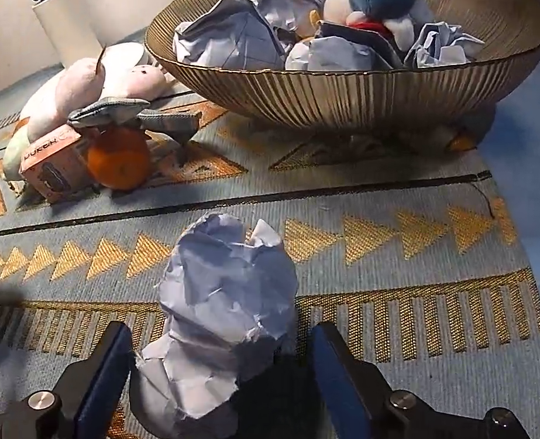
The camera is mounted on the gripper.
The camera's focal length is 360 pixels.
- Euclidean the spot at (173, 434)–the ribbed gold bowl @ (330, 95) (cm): 12.8
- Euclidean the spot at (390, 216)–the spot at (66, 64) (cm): 37.8
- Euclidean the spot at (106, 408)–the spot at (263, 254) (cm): 6.5
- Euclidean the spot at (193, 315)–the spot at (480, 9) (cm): 29.1
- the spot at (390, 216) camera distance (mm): 167
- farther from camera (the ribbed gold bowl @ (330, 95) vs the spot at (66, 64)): spot at (66, 64)
